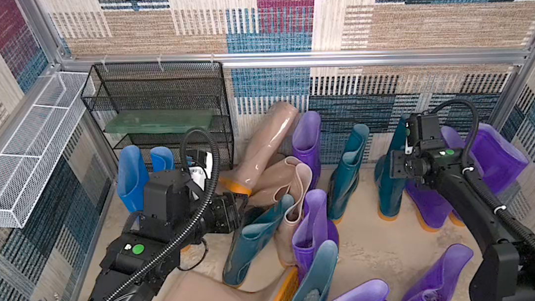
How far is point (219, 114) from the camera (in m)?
1.118
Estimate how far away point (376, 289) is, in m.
0.695
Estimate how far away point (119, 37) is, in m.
0.922
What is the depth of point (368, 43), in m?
0.954
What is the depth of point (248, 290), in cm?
95.0
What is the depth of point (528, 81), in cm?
99.7
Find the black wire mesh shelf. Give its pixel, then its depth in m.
(183, 108), 1.097 m
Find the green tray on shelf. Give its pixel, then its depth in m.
(123, 121), 1.005 m
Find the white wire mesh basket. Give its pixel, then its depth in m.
(6, 196), 0.713 m
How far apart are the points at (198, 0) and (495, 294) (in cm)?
83.4
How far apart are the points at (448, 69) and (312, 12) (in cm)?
40.7
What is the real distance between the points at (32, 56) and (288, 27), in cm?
60.4
